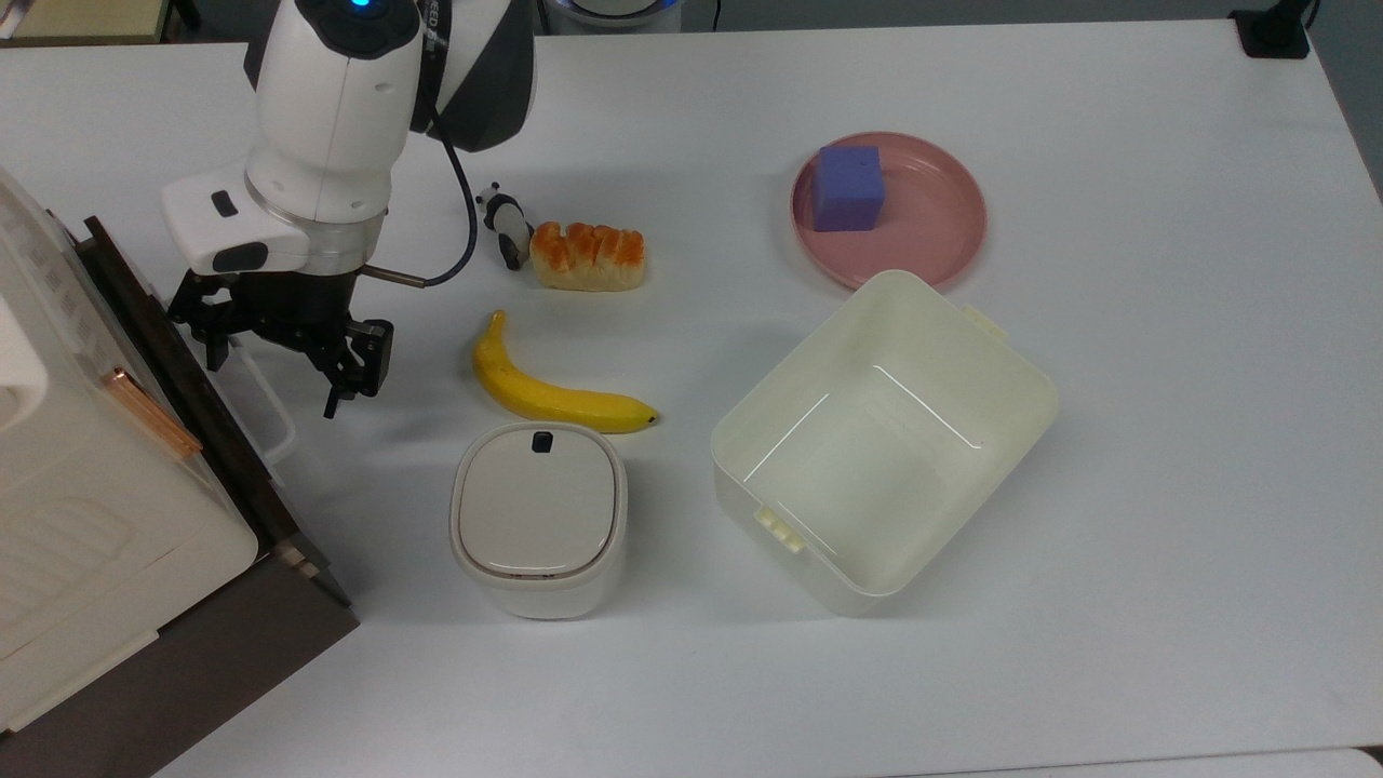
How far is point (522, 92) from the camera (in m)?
0.649
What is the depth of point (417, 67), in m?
0.555
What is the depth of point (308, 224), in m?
0.591
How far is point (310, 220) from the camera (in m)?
0.590
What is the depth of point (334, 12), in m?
0.518
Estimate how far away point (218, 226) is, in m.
0.580
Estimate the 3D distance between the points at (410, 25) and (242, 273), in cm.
22.5
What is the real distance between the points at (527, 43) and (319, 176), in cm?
17.0
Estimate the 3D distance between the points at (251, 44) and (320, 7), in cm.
9.4
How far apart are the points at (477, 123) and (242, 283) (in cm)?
19.4
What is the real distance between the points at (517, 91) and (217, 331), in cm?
28.8
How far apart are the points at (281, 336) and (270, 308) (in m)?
0.059
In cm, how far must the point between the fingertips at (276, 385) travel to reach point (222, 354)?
4.5
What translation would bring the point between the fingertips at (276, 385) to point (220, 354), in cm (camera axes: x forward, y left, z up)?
-1.6, 3.6, 2.3
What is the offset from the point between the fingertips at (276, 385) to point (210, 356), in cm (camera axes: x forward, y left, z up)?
-3.1, 3.7, 2.2
